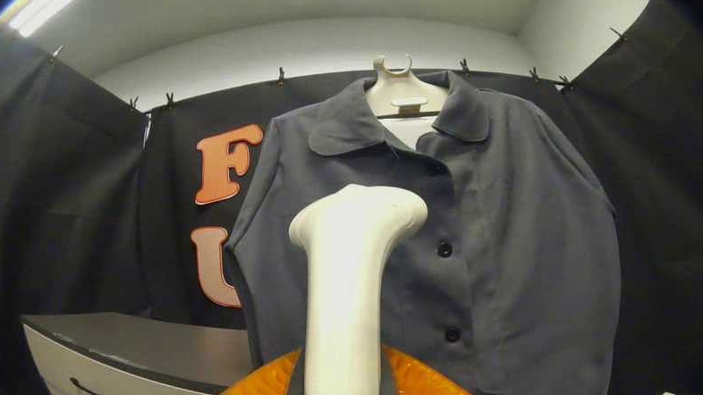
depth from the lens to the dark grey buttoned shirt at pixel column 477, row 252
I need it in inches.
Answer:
Roughly 10.9 inches.
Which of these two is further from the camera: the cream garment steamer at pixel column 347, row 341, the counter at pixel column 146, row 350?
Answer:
The more distant is the counter.
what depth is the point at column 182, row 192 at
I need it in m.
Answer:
Approximately 1.043 metres.
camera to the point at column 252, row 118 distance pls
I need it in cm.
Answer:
It's roughly 114.1 centimetres from the lens.
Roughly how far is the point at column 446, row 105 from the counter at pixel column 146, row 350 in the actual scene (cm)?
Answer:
Close to 59.9 centimetres.
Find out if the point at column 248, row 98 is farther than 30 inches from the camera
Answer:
yes
